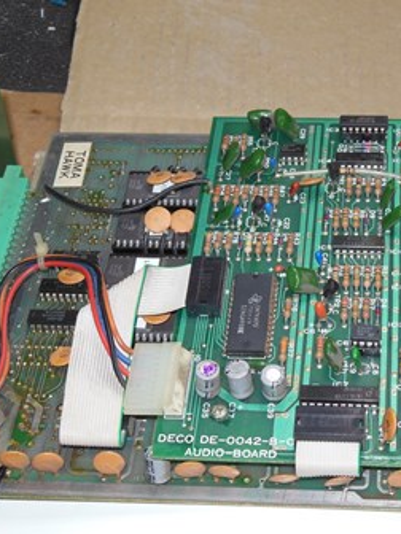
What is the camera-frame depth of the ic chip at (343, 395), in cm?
34.5
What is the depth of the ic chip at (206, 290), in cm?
37.5
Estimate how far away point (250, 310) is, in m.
0.364
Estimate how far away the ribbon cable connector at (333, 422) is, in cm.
33.3
